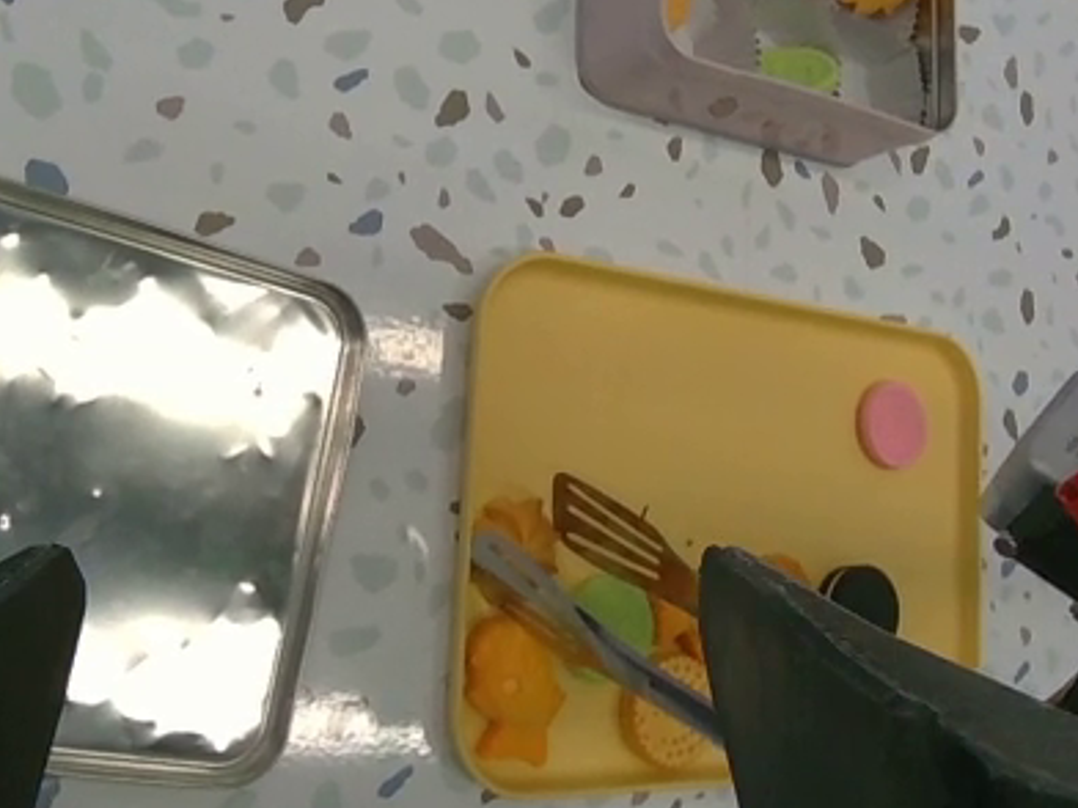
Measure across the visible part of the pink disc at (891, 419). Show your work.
Actual span ~ 4.3 cm
Opposite edges: (891, 383), (891, 468)
Apparent span = 468 - 383 = 85 px
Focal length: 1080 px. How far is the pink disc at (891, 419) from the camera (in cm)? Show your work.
Distance from the camera = focal length * actual span / apparent span = 1080 * 4.3 / 85 = 54.6 cm
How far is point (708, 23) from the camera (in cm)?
48.9
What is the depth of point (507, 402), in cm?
44.3
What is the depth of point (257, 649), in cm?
38.7
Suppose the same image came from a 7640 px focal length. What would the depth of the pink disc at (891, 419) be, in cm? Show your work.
Distance from the camera = focal length * actual span / apparent span = 7640 * 4.3 / 85 = 386.5 cm
